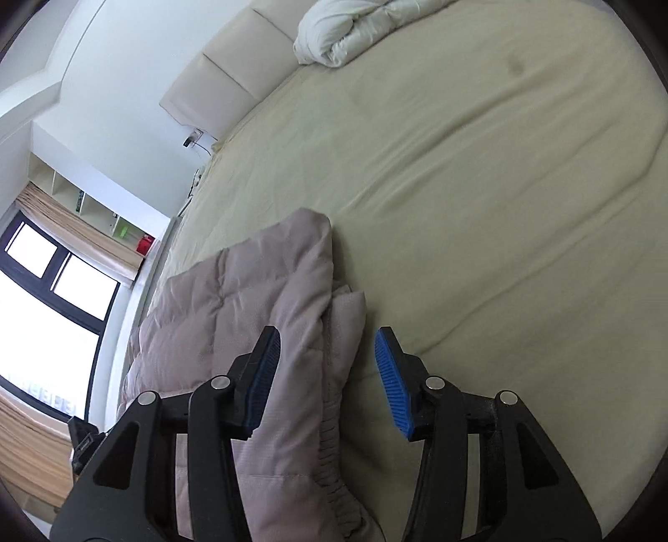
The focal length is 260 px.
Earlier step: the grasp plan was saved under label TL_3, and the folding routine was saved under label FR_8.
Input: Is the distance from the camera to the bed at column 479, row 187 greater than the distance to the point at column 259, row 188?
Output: no
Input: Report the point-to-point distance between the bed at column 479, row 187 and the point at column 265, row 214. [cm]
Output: 32.0 centimetres
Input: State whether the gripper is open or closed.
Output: The gripper is open, with a gap between its two fingers.
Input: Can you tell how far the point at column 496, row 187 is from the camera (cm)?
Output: 15.9 centimetres
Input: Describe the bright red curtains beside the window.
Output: The curtains beside the window are beige or tan, not bright red.
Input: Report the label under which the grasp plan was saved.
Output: The grasp plan was saved under label TL_3.
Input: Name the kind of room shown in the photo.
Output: A bedroom
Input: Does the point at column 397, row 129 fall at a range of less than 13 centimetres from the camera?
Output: no
